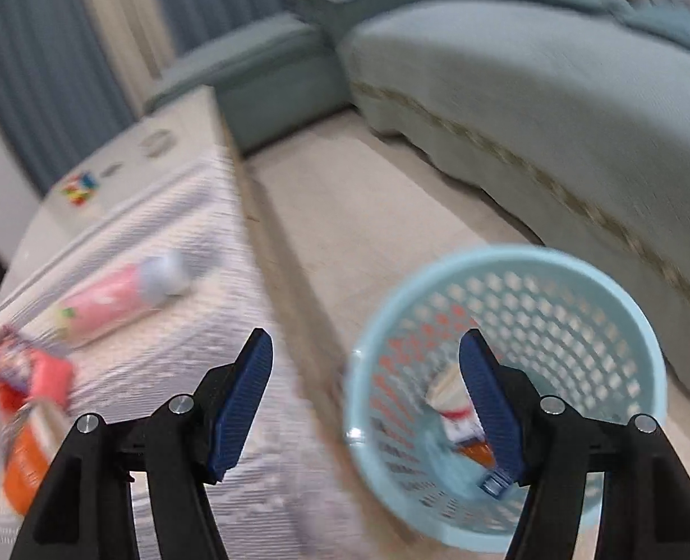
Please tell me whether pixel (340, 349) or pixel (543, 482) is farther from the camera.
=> Pixel (340, 349)
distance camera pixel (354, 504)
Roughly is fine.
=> 16 centimeters
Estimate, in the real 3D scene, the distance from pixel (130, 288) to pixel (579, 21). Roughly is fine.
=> 90 centimeters
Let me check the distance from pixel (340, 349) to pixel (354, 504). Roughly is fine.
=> 52 centimeters
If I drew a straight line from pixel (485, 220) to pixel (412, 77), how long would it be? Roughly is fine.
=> 40 centimeters
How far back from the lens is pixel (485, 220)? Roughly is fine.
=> 77 centimeters
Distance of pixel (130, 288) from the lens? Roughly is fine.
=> 26 centimeters
